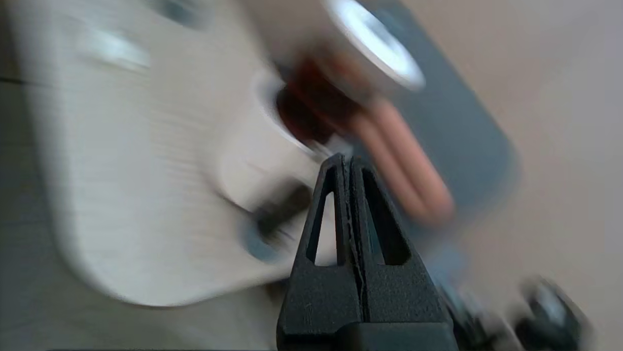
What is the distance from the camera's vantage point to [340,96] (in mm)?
615

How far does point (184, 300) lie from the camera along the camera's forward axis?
0.578 meters

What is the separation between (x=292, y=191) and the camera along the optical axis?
2.247 feet

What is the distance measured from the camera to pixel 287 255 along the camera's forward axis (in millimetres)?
714

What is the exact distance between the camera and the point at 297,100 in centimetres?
66.1
